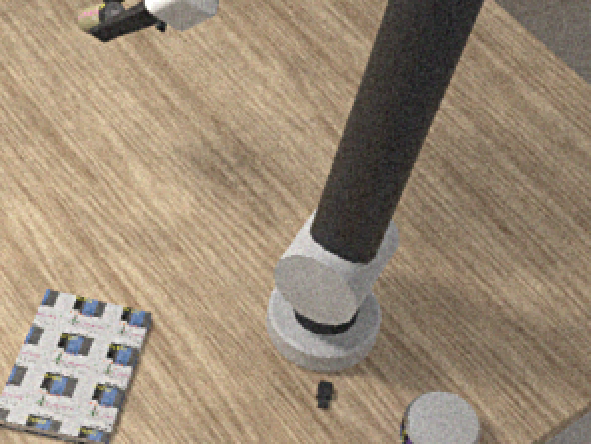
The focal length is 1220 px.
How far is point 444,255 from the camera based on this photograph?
149.3 cm

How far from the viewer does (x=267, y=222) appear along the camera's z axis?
149.5 centimetres

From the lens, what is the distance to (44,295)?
4.492 feet

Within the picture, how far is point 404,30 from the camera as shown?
1012 mm

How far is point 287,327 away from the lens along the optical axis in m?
1.35

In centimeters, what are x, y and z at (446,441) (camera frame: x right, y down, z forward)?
(16.0, 23.2, 127.8)

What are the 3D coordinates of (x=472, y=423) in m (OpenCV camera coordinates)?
(0.190, 0.216, 1.296)

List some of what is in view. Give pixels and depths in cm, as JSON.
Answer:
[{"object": "book", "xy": [74, 369], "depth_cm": 131.1}, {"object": "can", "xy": [440, 431], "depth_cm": 128.5}]

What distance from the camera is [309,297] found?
50.59 inches

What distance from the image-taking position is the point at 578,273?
1.50 metres

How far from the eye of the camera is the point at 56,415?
50.09 inches
